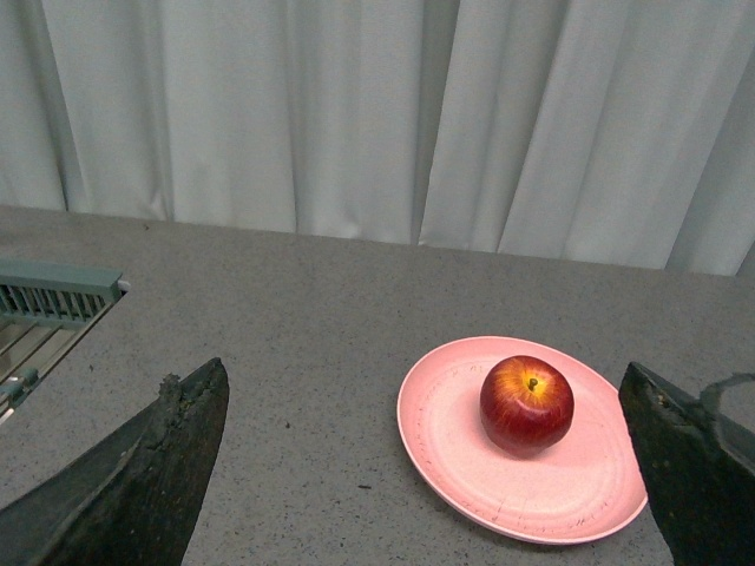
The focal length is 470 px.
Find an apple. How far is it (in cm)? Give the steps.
Pixel: (527, 405)
Edges: (499, 362), (550, 445)
Size in the image = √((550 - 499)² + (445 - 362)²) = 97 px
Real size ≈ 7.9 cm
Distance from the camera = focal length · real size / size in the image = 470 · 7.9 / 97 = 38.3 cm
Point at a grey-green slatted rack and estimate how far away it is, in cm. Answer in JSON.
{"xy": [47, 301], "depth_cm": 65.2}
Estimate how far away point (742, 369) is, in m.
0.55
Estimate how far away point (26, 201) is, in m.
0.79
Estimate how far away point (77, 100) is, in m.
0.68
